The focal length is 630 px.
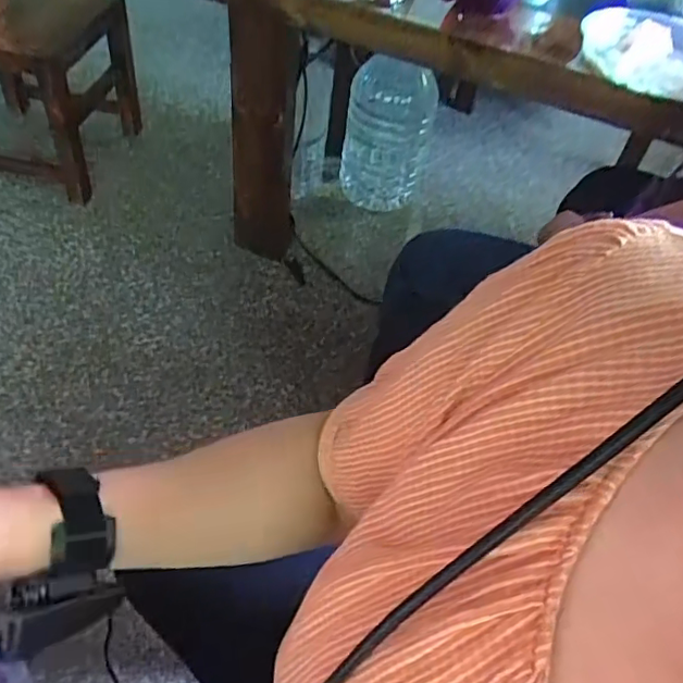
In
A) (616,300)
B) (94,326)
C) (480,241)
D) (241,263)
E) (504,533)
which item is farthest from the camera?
(241,263)

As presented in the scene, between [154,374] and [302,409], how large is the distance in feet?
1.080

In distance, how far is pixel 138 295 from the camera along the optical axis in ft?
4.889

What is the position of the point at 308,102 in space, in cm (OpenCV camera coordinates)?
(-8.1, -58.6, 153.9)

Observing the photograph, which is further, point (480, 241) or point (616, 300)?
point (480, 241)

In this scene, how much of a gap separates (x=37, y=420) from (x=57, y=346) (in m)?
0.191

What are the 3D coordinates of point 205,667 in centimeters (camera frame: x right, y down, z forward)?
(-13.1, 31.2, 60.1)

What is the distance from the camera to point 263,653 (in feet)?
2.030

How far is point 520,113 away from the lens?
2356mm

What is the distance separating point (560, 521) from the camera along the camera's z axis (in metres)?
0.211

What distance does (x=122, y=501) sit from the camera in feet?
1.220

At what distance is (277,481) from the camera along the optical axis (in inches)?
16.46

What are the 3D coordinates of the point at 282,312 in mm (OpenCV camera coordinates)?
(-145, -71, 1534)

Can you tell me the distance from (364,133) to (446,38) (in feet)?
2.159

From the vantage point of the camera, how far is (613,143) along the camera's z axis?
2245 millimetres

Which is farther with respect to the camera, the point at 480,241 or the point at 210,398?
the point at 210,398

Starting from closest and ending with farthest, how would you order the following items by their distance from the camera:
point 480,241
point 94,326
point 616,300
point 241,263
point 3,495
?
point 616,300 < point 3,495 < point 480,241 < point 94,326 < point 241,263

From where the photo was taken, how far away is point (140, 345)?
1.407 meters

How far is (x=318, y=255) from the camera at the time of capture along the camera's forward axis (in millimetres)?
1735

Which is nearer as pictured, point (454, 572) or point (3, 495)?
point (454, 572)

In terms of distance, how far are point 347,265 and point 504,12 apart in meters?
0.746

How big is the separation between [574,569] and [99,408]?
4.047 ft

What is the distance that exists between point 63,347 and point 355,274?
720 millimetres
